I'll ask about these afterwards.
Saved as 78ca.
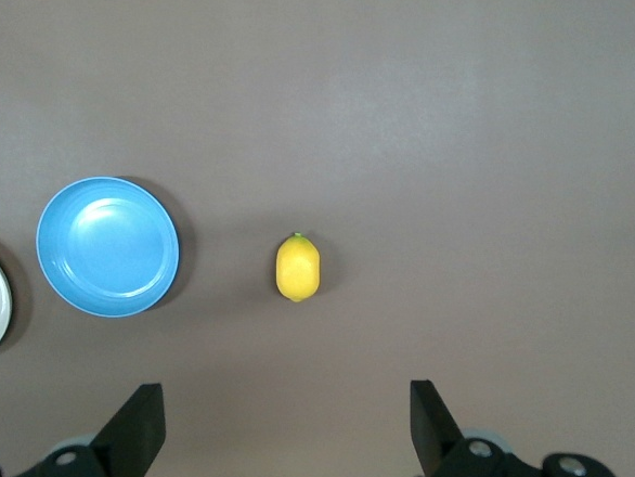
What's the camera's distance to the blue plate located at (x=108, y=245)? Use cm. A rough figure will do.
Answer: Its depth is about 59 cm.
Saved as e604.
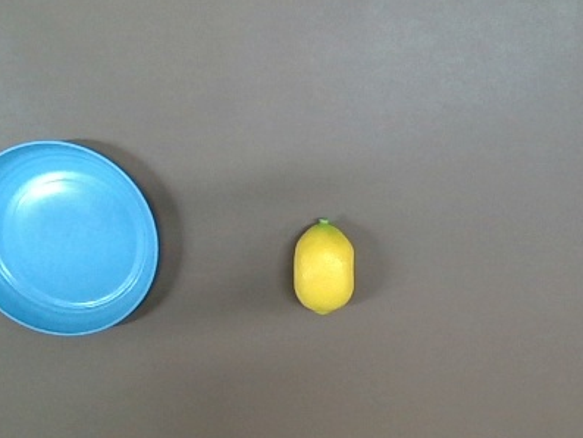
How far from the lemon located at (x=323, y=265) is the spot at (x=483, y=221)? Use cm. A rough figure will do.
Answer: 17 cm or so.
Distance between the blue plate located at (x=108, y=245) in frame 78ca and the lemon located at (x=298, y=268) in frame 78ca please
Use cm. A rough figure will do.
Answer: ~28 cm
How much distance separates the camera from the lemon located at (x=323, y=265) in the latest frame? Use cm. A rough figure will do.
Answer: 53 cm, roughly.
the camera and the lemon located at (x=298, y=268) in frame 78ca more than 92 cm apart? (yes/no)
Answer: No
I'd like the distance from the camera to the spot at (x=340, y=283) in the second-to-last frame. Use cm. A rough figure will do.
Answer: I'd estimate 61 cm.
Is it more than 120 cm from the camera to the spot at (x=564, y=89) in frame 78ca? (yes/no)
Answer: No
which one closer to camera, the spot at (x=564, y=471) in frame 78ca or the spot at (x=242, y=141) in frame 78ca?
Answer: Pretty sure it's the spot at (x=564, y=471) in frame 78ca.
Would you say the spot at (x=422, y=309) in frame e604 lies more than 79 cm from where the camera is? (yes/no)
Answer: No
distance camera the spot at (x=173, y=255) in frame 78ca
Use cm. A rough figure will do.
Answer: The camera is 58 cm from the spot at (x=173, y=255) in frame 78ca.
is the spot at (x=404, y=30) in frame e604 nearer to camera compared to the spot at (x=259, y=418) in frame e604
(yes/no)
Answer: Yes
